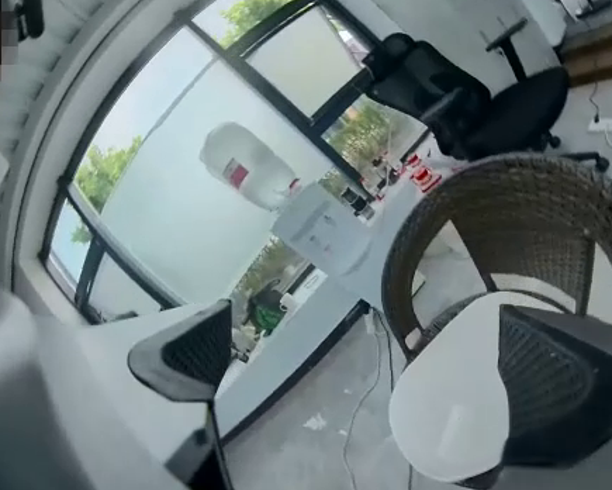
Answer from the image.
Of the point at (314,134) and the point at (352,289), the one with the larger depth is the point at (314,134).
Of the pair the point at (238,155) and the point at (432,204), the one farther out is the point at (238,155).
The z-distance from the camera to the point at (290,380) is 1.59m.
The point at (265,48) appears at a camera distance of 1.24m.
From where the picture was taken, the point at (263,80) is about 1.22m away.
